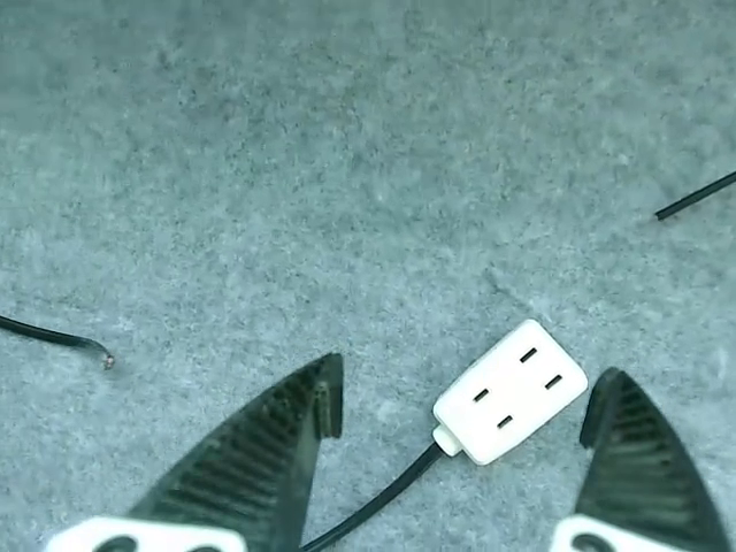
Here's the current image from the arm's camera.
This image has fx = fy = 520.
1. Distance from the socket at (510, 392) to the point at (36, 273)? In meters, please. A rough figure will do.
0.23 meters
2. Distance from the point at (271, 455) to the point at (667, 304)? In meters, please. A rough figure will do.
0.16 meters
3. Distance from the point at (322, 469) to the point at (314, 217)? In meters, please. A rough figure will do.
0.11 meters
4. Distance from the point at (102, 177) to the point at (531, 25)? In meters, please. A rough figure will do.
0.20 meters
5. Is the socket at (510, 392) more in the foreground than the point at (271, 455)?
no
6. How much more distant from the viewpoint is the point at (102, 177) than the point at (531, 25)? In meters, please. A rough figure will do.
0.04 meters
